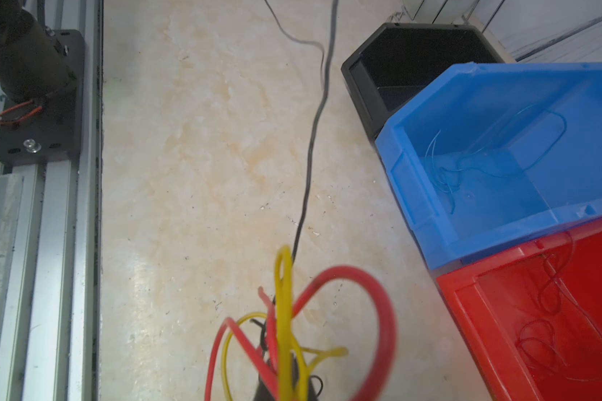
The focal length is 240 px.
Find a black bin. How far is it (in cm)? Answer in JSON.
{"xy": [404, 56], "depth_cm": 32.8}
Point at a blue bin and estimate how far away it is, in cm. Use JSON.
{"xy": [507, 149], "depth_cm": 33.3}
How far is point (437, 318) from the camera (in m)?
0.24
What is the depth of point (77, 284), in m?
0.21
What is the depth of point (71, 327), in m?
0.20
